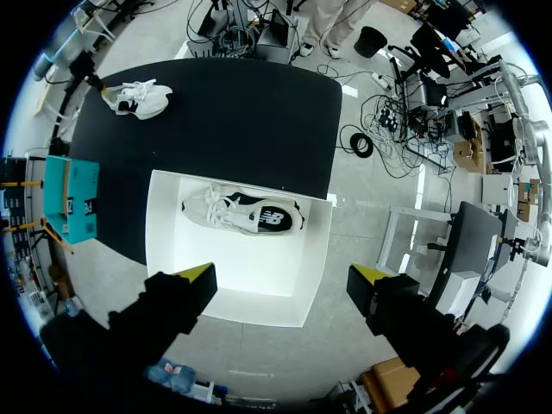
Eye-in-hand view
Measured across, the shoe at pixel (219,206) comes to 8 centimetres.
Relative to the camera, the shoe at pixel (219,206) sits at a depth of 38 centimetres.
